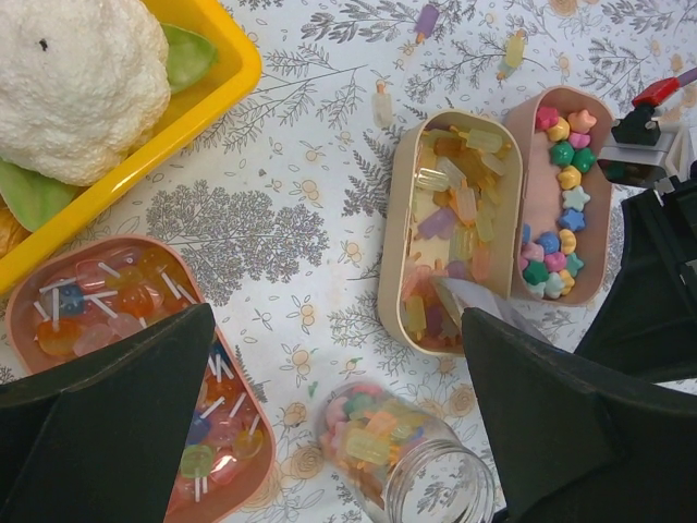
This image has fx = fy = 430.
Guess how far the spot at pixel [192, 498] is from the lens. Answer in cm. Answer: 28.6 cm.
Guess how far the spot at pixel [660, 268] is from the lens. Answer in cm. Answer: 23.5 cm.
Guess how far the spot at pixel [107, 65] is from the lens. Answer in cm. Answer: 21.3 cm.
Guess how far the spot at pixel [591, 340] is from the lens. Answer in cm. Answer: 25.5 cm.
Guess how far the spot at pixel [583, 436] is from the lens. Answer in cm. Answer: 7.6 cm.
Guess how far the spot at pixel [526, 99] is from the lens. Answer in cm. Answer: 40.5 cm.
